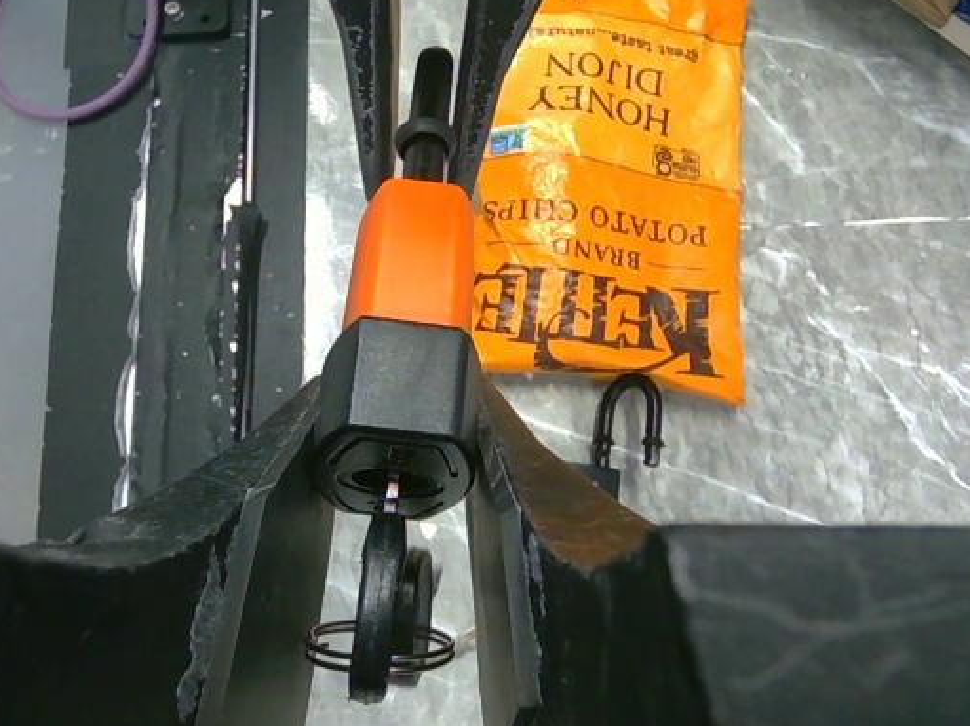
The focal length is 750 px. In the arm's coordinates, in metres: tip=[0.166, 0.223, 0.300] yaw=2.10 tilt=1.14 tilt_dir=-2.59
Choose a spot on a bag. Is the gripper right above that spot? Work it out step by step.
Bag: pixel (609, 189)
Where the gripper would land: (400, 396)
Gap right in the picture ≈ 0.096 m
Gap up in the picture ≈ 0.156 m
Picture right, in the arm's axes = (cos(yaw), sin(yaw)) = (cos(2.10), sin(2.10)) = (-0.505, 0.863)
Picture up, in the arm's axes = (-sin(yaw), cos(yaw)) = (-0.863, -0.505)
Move = gap right × picture right + gap up × picture up = 0.096 × (-0.505, 0.863) + 0.156 × (-0.863, -0.505) = (-0.183, 0.004) m
Goal = tip + move = (0.166, 0.223) + (-0.183, 0.004) = (-0.017, 0.227) m
Length of the move = √((-0.183)² + 0.004²) = 0.183 m
Lined up (within 0.02 m)? 0.183 ≥ 0.02, so no
